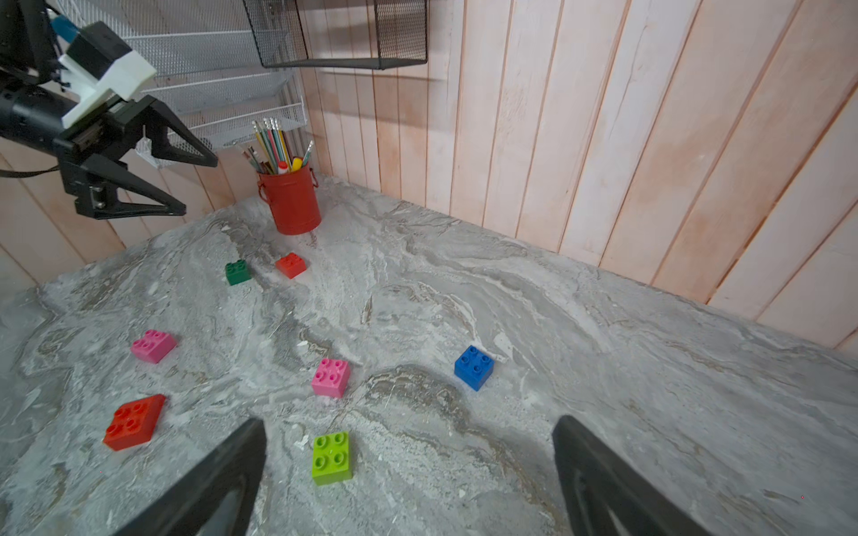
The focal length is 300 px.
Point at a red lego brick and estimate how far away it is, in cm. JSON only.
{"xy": [135, 417], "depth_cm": 31.1}
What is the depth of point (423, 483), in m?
0.270
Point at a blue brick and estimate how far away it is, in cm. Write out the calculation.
Location: (475, 365)
Edge pixels: (463, 380), (484, 353)
Size in the image = √((484 - 463)² + (380 - 353)²) = 34 px
Actual size ≈ 3.7 cm
Distance = focal length × actual size / size in the image = 300 × 3.7 / 34 = 32.6 cm
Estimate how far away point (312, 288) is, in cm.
48.5
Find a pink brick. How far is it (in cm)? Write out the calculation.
Location: (332, 373)
Edge pixels: (315, 373), (347, 382)
Size in the image = √((347 - 315)² + (382 - 373)²) = 33 px
Actual size ≈ 3.7 cm
Distance = focal length × actual size / size in the image = 300 × 3.7 / 33 = 33.6 cm
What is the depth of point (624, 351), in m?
0.361
